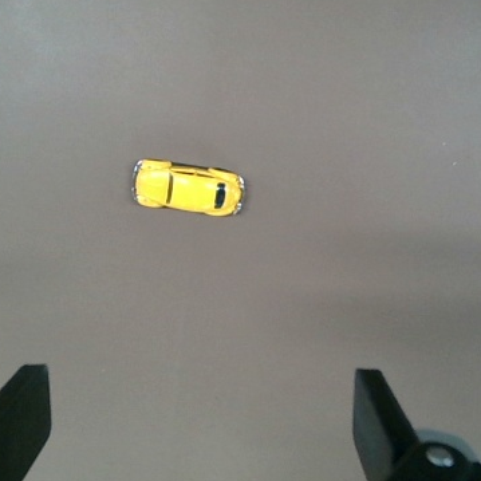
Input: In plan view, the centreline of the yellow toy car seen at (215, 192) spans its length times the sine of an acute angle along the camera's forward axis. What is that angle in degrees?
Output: approx. 8°
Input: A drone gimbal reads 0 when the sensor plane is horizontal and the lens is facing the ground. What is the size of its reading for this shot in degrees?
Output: approx. 14°
